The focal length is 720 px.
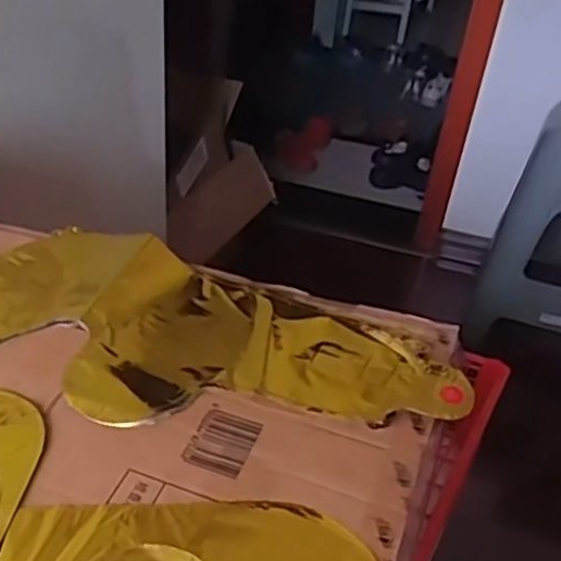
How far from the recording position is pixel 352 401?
1.719 ft

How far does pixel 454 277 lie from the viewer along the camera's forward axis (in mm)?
2535

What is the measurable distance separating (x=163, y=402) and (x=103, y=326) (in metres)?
0.101

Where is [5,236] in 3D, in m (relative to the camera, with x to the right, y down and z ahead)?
(-0.272, -0.044, 0.703)

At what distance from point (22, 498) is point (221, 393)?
162mm

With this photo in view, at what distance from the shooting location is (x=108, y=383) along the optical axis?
1.650ft

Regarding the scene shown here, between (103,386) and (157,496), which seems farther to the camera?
(103,386)

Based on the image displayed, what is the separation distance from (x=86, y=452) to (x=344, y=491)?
0.169 m

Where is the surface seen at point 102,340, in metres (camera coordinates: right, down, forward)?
(-0.138, 0.046, 0.549)

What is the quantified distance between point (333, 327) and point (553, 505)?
1.403 meters

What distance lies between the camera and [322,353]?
0.562 meters

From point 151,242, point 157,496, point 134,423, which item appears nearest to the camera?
point 157,496

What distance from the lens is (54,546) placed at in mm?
387

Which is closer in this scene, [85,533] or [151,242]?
[85,533]

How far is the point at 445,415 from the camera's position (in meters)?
0.522

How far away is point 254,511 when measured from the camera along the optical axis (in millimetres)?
431

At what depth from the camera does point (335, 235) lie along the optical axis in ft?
8.401

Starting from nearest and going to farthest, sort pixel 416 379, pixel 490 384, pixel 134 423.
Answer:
1. pixel 134 423
2. pixel 416 379
3. pixel 490 384

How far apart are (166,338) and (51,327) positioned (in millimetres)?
95

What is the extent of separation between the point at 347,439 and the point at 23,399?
229mm

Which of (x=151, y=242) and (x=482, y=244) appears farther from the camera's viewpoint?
(x=482, y=244)

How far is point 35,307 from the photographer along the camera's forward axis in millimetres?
590

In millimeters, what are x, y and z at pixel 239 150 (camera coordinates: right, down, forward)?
(-126, -360, 2161)
